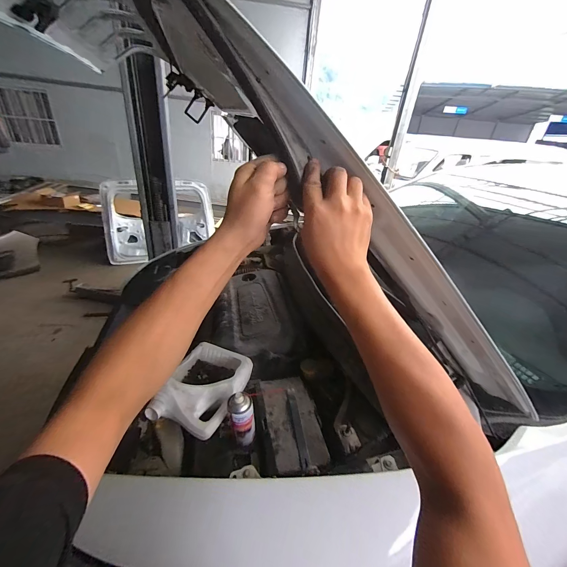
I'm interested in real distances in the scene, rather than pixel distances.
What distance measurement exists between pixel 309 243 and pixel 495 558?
0.30 meters

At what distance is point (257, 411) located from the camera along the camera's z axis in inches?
31.94

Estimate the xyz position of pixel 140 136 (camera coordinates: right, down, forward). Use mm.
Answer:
(-1111, -1144, 2103)

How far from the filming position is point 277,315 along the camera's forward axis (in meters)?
1.10

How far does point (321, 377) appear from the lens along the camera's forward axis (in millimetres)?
922

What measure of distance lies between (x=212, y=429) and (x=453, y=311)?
61.6cm

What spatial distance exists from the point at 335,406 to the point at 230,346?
0.42 metres

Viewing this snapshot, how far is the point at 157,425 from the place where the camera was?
0.75 metres

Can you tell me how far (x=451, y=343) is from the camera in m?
0.50

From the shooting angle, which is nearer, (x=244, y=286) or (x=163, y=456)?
(x=163, y=456)

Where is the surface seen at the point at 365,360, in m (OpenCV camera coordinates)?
(0.089, 0.083, 0.293)

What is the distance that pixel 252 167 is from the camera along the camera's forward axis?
0.30 metres

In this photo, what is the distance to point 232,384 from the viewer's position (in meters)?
0.80

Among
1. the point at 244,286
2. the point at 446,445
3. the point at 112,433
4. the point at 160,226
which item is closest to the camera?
the point at 446,445

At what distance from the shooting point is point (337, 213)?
287 millimetres

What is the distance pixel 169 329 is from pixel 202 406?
53.1 centimetres

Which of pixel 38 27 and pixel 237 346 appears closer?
pixel 38 27

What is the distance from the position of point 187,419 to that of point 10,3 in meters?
0.95

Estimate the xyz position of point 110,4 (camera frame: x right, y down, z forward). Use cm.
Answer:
(-49.1, -79.4, 77.0)

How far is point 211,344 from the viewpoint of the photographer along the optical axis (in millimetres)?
959

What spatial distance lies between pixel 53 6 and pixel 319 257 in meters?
0.86

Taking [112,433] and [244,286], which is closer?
[112,433]

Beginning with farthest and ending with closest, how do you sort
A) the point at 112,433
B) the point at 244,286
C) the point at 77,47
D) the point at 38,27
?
1. the point at 244,286
2. the point at 77,47
3. the point at 38,27
4. the point at 112,433
